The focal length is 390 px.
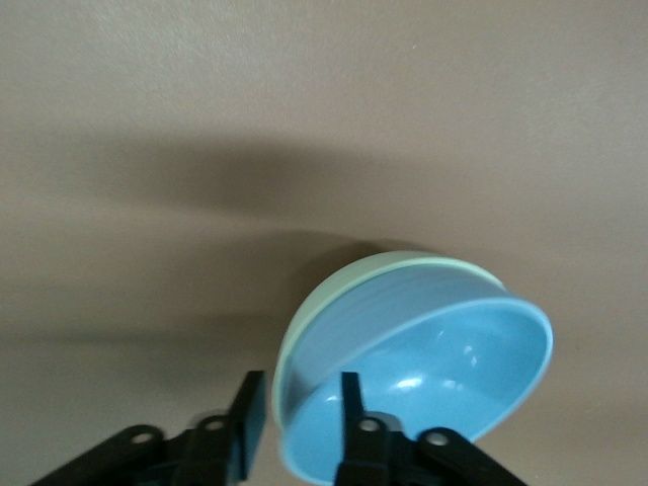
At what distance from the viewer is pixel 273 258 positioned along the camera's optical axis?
22.1 centimetres

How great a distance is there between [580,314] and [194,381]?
27.8 centimetres

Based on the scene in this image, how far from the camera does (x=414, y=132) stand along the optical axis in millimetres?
213

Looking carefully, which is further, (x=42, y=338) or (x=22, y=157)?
(x=42, y=338)

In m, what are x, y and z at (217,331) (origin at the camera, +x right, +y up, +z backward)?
(-0.064, -0.049, -0.229)

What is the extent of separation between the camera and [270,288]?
0.227 meters

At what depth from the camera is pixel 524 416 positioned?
0.320 meters

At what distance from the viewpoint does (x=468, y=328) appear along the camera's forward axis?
211mm

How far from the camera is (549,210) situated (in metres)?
0.252

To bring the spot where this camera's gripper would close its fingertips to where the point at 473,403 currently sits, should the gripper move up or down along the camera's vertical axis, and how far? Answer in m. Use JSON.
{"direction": "down", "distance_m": 0.025}

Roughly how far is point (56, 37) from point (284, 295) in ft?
0.525

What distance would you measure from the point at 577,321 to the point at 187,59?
31.2cm

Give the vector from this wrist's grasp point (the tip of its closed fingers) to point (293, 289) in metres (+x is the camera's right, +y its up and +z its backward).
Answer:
(-0.010, 0.038, -0.065)

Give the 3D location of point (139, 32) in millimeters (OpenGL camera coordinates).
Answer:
(-82, 93, -169)

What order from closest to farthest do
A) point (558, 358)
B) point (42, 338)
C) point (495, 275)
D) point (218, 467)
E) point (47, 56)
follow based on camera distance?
point (218, 467)
point (47, 56)
point (42, 338)
point (495, 275)
point (558, 358)

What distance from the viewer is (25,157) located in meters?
0.176

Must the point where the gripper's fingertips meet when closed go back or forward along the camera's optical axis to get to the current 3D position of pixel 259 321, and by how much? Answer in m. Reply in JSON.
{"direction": "forward", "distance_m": 0.068}

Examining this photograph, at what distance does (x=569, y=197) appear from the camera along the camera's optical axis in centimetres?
25.1

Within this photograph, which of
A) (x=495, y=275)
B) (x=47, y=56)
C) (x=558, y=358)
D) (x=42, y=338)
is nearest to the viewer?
(x=47, y=56)

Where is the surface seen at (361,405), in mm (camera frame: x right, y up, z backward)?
(12, -54, -134)

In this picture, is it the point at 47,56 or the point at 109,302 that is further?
the point at 109,302

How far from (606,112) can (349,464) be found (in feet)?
0.836

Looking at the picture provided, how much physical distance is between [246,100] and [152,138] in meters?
0.048

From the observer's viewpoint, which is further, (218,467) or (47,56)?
(47,56)

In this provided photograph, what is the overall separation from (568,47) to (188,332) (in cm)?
26.6

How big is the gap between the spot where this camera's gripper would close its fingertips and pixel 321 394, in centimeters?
4.4

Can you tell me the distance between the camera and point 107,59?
17.0cm
